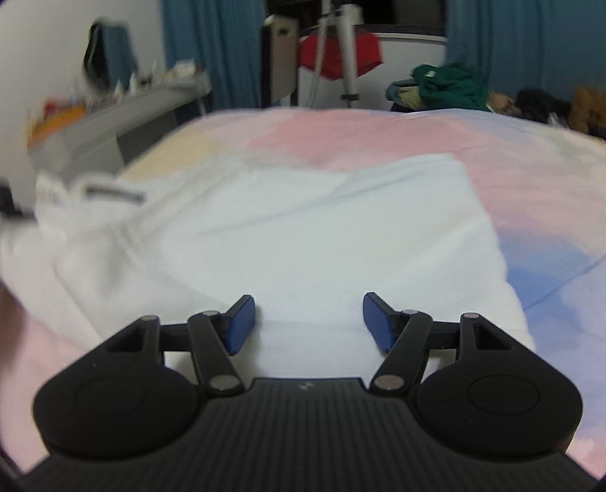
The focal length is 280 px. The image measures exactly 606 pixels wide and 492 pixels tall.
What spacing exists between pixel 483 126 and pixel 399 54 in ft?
4.31

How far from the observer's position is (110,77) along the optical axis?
1255mm

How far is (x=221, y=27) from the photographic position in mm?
1499

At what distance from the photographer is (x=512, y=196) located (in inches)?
12.03

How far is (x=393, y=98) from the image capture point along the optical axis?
4.493 ft

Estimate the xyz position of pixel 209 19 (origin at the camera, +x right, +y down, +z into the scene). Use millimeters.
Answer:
(-702, -1545, 1457)

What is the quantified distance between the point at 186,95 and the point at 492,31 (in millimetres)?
1928

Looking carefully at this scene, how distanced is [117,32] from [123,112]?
2.512 feet

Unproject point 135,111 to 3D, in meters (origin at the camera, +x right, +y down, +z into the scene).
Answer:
(-0.930, -0.681, 1.193)

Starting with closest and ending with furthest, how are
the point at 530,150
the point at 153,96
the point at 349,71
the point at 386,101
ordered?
the point at 530,150 → the point at 349,71 → the point at 153,96 → the point at 386,101

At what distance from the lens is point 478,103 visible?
108.2 centimetres

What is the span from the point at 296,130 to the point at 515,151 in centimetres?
42.4

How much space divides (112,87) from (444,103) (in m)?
1.94

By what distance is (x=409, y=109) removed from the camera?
4.269 feet

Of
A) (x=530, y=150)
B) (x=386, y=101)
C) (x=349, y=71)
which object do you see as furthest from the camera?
(x=386, y=101)

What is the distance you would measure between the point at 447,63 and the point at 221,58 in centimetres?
149.2

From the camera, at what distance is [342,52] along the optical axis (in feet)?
3.39

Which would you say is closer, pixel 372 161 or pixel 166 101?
pixel 372 161

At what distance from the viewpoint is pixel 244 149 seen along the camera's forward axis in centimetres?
50.3

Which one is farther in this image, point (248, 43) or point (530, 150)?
point (248, 43)

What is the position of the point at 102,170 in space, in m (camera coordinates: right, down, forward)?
(-1.011, -0.336, 1.087)

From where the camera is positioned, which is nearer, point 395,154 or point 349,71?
point 395,154

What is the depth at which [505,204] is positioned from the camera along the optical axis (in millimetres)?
295
